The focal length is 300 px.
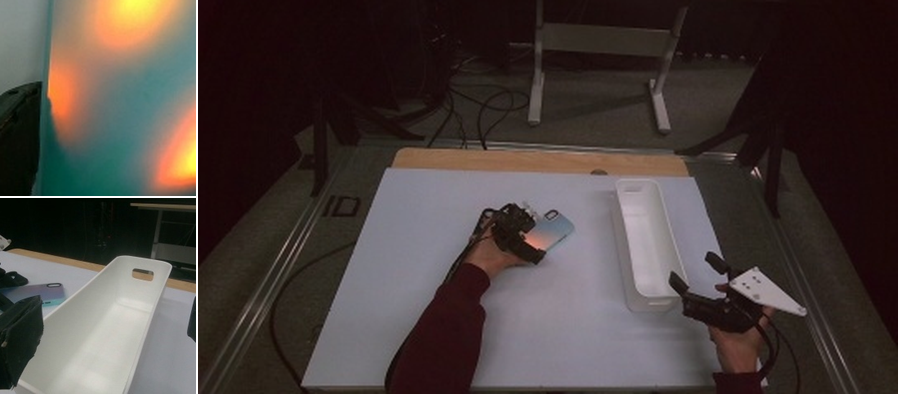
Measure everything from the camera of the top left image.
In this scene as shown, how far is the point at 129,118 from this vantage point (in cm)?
8.9

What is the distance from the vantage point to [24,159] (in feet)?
0.266

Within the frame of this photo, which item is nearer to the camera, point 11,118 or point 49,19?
point 11,118

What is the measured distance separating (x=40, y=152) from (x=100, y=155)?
18 millimetres

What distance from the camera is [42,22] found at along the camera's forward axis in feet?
0.366

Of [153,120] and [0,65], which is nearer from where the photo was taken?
[153,120]

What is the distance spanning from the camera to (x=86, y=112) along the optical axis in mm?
92

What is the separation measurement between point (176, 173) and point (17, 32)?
0.075 meters

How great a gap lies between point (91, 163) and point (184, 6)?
0.187ft

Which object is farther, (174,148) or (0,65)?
(0,65)

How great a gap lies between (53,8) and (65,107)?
0.034 meters

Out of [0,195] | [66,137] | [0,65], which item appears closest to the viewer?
[0,195]

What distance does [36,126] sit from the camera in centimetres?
9.0

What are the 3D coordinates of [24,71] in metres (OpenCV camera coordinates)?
(-0.026, -0.010, 0.109)

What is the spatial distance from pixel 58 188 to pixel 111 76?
0.119 feet

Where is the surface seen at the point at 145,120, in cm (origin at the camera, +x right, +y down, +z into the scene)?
(1.4, 0.7, 8.8)

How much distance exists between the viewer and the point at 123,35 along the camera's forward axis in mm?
94

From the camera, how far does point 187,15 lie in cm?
9.3

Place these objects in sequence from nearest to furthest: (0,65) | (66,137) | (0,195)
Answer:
(0,195)
(66,137)
(0,65)

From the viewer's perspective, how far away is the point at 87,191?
3.43 inches

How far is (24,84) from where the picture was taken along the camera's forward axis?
0.320 feet

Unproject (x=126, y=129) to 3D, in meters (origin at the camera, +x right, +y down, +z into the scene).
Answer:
(0.009, 0.009, 0.089)

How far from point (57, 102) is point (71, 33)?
0.023 metres
